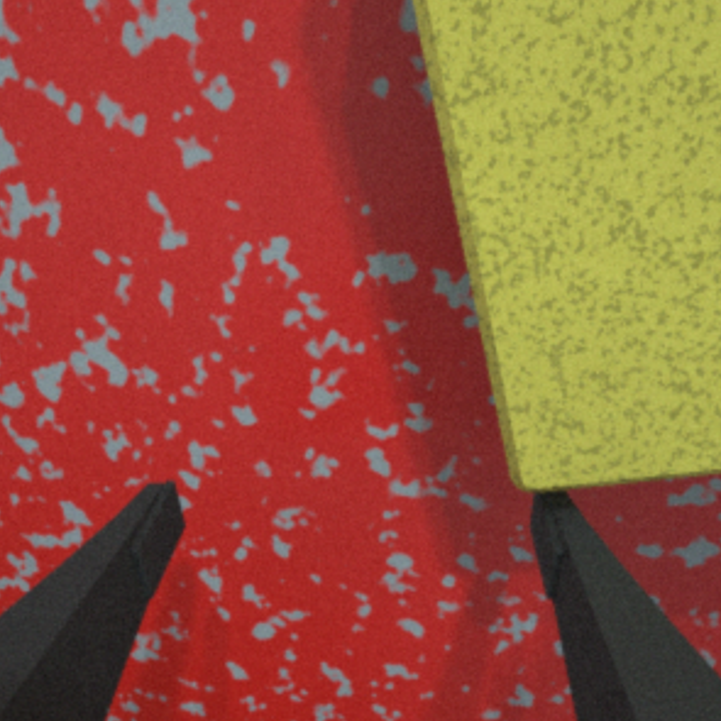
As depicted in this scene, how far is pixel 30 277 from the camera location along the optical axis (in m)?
0.14

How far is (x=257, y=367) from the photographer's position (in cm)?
13.2

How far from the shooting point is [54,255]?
5.34 inches

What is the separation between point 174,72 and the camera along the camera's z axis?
0.12 meters

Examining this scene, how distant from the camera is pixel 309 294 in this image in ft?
0.41

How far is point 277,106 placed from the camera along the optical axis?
0.371 ft

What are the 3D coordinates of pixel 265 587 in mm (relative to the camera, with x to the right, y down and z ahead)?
(-23, 57, 154)

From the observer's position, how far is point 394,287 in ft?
0.39

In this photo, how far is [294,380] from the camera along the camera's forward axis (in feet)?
0.43

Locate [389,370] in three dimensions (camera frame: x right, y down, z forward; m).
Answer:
(0.007, 0.002, 0.125)

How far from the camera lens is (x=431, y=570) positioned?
0.14m
